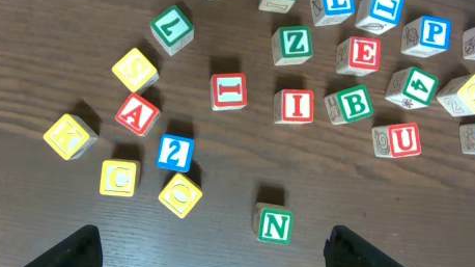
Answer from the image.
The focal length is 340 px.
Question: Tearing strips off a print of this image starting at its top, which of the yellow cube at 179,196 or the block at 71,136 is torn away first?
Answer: The block

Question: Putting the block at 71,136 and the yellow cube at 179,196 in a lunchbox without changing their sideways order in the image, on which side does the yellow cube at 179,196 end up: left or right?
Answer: Right

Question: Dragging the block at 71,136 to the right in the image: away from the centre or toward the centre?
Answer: Toward the centre

